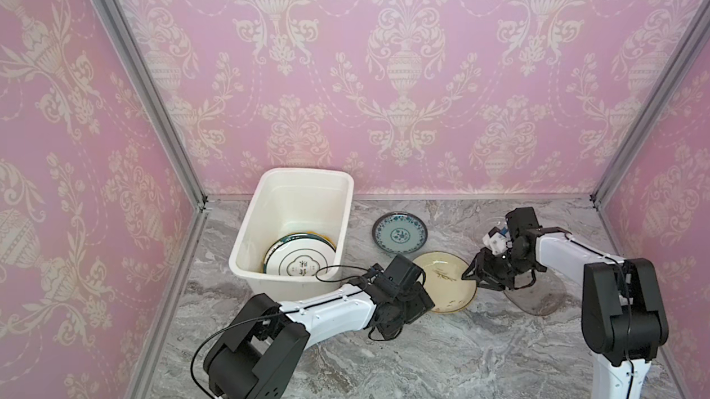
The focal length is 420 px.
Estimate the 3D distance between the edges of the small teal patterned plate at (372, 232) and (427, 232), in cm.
15.1
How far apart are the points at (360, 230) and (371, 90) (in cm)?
37.4
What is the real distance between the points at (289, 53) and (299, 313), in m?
0.65
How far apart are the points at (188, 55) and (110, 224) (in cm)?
41.1
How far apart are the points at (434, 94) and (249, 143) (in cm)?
50.3
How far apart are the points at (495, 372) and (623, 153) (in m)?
0.70
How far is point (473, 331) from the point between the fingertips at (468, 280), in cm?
12.4
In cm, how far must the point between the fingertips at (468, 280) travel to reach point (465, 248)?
12.6
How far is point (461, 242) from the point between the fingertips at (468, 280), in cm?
14.1
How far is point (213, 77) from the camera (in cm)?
98.3
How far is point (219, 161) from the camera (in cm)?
117.5
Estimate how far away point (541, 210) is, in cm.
120.8
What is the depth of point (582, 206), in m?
1.23
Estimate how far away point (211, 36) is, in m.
0.90
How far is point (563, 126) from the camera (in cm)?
108.8
